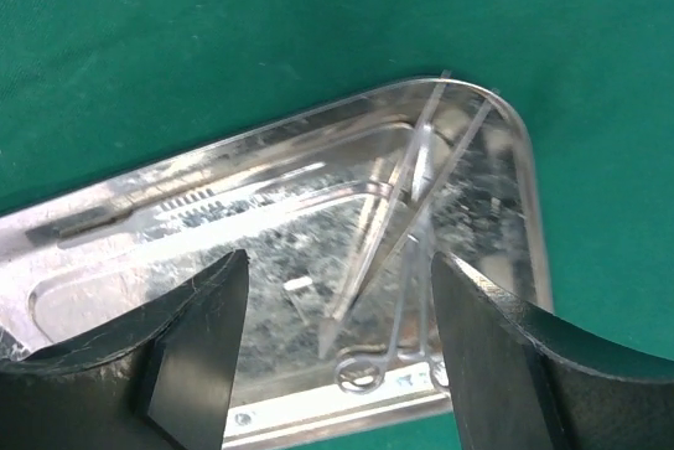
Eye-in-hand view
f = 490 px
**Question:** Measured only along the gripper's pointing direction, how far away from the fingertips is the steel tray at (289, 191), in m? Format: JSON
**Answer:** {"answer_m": 0.032}

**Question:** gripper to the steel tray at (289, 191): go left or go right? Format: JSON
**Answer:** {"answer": "left"}

